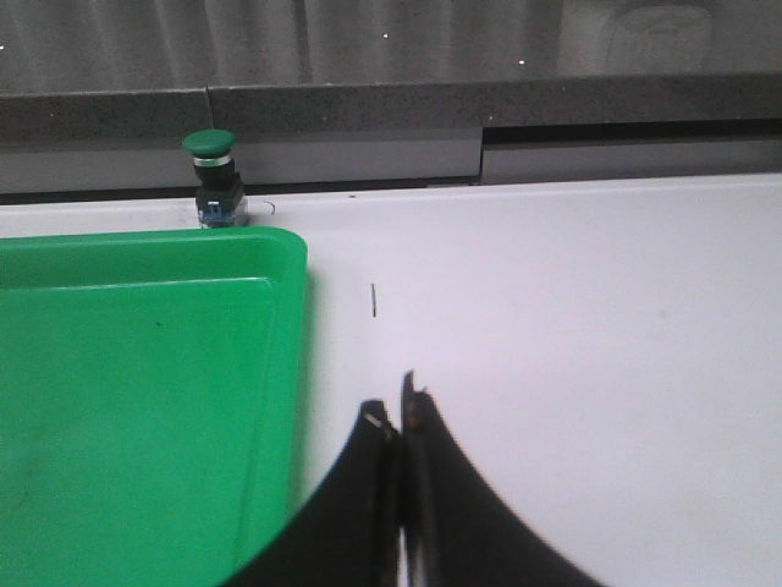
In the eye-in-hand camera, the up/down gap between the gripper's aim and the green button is 9 millimetres up.
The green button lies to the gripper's left.
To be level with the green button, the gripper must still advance 346 millimetres.
